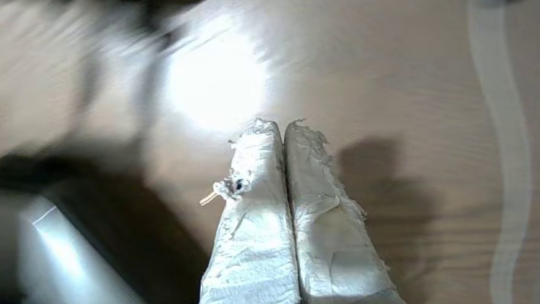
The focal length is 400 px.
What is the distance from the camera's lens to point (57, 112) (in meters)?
0.593

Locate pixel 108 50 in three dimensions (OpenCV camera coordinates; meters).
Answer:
(-0.238, -0.150, 0.575)

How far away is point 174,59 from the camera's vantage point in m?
0.576

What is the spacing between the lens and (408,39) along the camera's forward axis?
0.560 m

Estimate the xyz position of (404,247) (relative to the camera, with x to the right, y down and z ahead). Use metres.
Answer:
(0.203, 0.145, 0.610)

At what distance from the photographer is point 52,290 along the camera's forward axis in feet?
1.192

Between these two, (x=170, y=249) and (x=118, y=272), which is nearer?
(x=118, y=272)

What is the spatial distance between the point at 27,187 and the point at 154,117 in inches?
9.91

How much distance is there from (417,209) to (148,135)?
417 mm

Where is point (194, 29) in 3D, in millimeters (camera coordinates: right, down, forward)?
(-109, -175, 568)

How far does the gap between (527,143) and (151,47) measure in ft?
1.811

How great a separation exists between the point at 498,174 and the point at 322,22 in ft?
1.089

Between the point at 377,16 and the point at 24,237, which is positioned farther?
the point at 377,16

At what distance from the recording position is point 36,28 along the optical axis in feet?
1.878

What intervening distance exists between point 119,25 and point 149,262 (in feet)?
1.139

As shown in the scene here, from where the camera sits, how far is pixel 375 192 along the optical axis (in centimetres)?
59.6

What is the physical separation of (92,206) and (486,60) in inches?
21.16

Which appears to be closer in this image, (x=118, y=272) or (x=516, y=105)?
(x=118, y=272)

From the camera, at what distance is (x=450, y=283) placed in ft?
2.033

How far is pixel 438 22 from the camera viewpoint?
555 millimetres

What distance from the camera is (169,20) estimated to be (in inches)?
22.29
